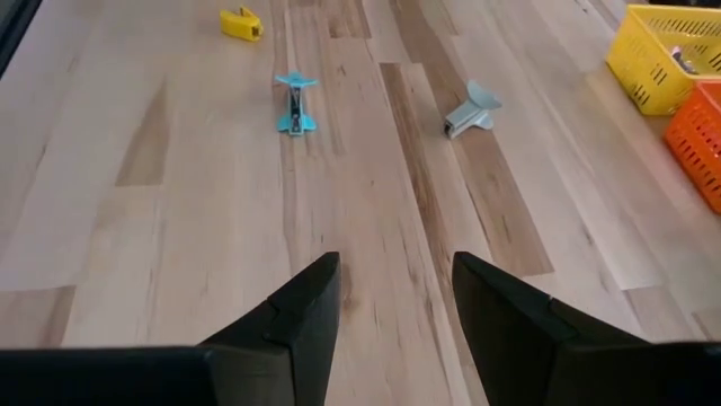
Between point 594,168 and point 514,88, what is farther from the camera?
point 514,88

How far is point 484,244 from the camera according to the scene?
10.40 inches

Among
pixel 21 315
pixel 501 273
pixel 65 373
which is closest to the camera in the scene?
pixel 65 373

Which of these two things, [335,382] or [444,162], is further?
[444,162]

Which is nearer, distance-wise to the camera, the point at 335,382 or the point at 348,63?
the point at 335,382

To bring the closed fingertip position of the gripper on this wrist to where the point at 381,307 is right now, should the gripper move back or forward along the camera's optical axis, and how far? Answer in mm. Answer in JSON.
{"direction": "forward", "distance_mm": 121}

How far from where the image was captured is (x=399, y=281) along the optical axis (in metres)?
0.241

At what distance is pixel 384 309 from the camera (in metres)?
0.230

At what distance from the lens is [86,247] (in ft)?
0.748

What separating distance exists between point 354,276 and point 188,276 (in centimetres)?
10.4

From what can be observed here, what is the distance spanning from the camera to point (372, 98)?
33.2 cm

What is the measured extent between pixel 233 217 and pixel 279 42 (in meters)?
0.201

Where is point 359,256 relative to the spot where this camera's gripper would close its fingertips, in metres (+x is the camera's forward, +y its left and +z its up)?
(0.138, 0.017, -0.018)

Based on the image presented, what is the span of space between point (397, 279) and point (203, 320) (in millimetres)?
121

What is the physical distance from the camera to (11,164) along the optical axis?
0.833ft

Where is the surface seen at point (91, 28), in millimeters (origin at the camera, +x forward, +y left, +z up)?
(338, 261, 163)

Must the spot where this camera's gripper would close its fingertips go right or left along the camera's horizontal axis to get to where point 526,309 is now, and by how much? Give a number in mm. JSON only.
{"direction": "right", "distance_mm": 20}

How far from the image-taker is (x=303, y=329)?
2.56 inches

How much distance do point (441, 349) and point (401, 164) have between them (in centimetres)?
14.2

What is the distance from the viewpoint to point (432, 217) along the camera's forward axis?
0.271 m

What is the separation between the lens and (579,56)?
40.9 cm

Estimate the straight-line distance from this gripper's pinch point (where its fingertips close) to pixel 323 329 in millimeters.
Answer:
36

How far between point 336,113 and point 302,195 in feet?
0.293

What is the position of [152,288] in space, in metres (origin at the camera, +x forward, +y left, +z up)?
(0.220, 0.132, -0.052)

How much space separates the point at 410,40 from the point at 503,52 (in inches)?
4.04

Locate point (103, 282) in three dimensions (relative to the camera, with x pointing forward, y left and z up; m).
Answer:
(0.218, 0.161, -0.048)

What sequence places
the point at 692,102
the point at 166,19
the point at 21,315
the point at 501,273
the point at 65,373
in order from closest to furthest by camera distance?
the point at 65,373
the point at 501,273
the point at 21,315
the point at 692,102
the point at 166,19
